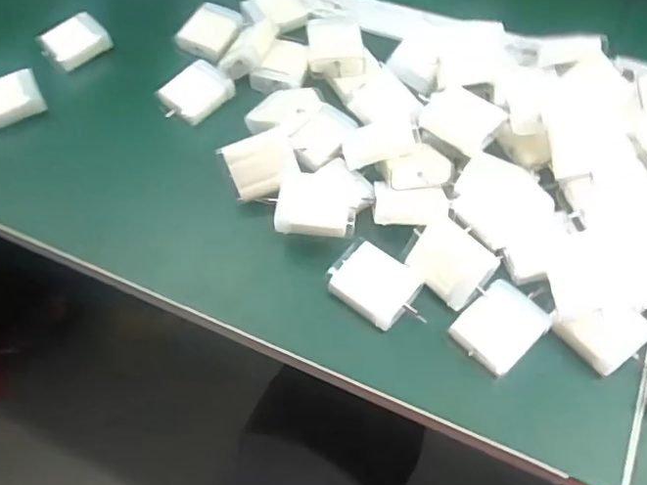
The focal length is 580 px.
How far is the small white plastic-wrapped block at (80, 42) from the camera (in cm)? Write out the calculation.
Edges: (48, 57), (102, 25)
Actual size ~ 5.3 cm
Size in the image = sqrt((102 - 48)**2 + (57 - 25)**2) = 63 px
Distance from the camera = focal length * actual size / size in the image = 580 * 5.3 / 63 = 48.8 cm
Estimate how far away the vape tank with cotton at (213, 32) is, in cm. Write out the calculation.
Edges: (225, 7), (191, 54)
Actual size ~ 4.9 cm
Size in the image = sqrt((225 - 191)**2 + (54 - 7)**2) = 58 px
Distance from the camera = focal length * actual size / size in the image = 580 * 4.9 / 58 = 49.0 cm
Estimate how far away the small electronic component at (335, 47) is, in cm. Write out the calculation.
Edges: (335, 17), (335, 77)
Actual size ~ 4.7 cm
Size in the image = 77 - 17 = 60 px
Distance from the camera = focal length * actual size / size in the image = 580 * 4.7 / 60 = 45.4 cm
